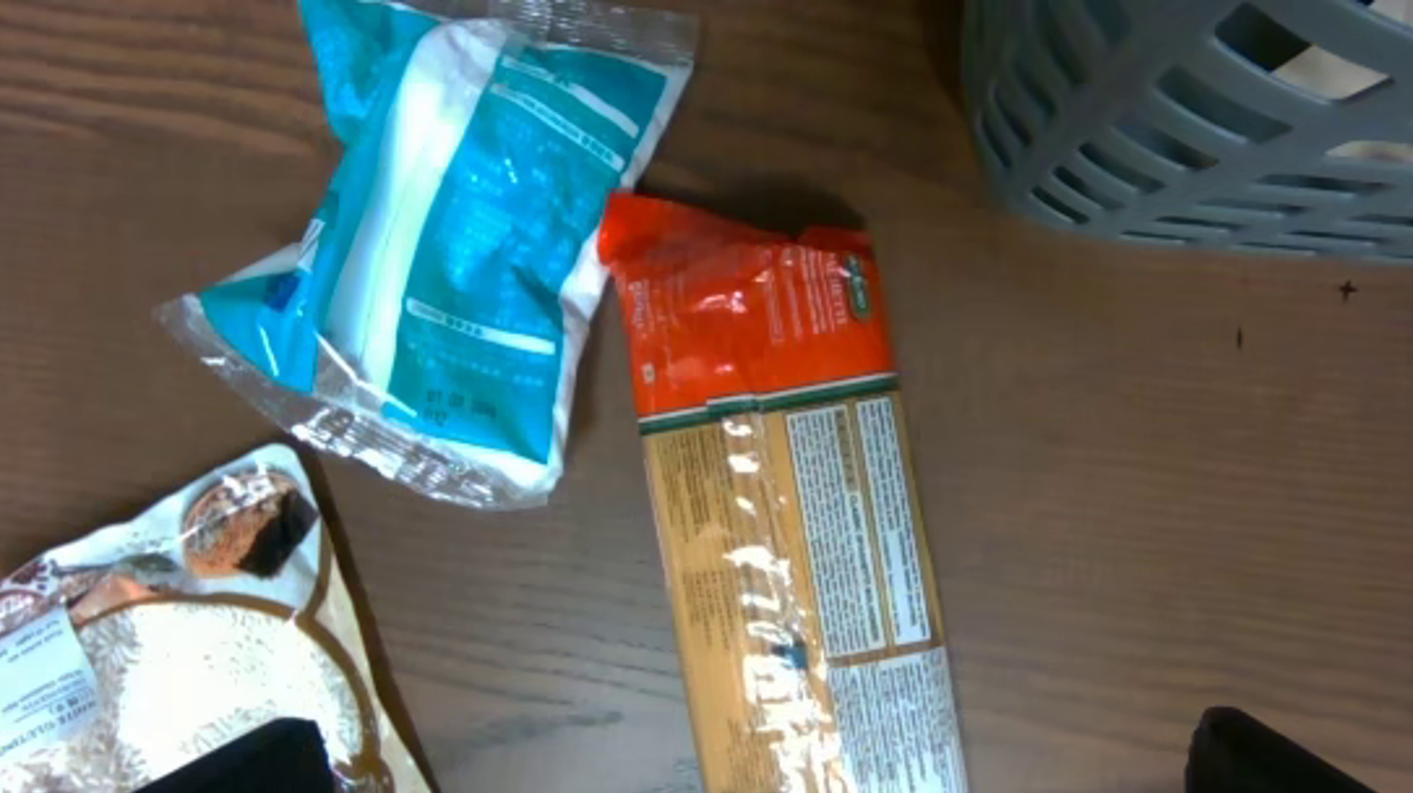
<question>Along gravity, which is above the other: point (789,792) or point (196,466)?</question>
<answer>Point (789,792).</answer>
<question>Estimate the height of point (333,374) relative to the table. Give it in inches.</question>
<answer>2.5 inches.</answer>
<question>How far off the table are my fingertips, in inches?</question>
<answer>7.5 inches.</answer>
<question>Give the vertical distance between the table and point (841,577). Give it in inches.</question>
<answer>1.3 inches.</answer>
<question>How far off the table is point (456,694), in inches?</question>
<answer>0.0 inches.</answer>
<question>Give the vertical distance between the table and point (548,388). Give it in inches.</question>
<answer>1.3 inches.</answer>
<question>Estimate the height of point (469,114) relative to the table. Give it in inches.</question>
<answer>2.0 inches.</answer>
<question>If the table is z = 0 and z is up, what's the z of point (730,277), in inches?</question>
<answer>1.4 inches.</answer>
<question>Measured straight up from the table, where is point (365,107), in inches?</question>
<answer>2.0 inches.</answer>
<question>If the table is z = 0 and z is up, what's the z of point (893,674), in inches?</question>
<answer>1.3 inches.</answer>
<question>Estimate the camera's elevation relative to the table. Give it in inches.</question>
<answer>11.2 inches.</answer>
